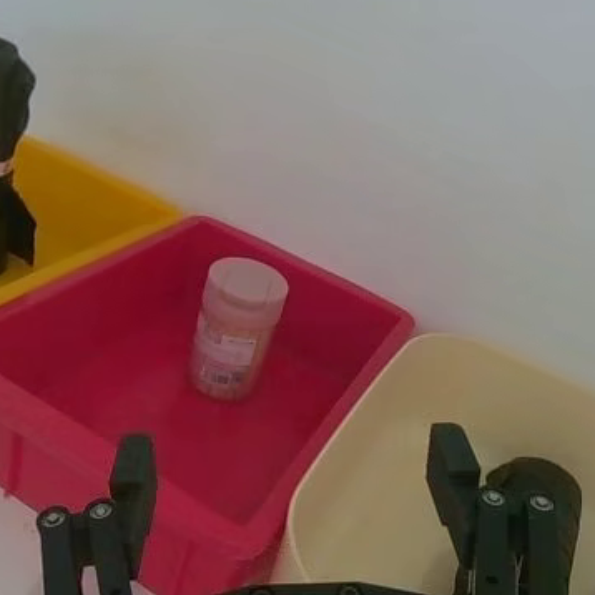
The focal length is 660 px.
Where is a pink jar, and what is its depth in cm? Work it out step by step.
Pixel: (246, 295)
Endpoints: (211, 394), (255, 261)
Span in pixels = √((255 - 211)² + (394 - 261)²) = 140 px
Actual span ≈ 8.8 cm
Distance from the camera = focal length · actual span / span in pixels = 660 · 8.8 / 140 = 41.5 cm
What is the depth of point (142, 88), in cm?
48.2
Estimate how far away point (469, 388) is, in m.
0.42
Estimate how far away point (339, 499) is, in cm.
37.0
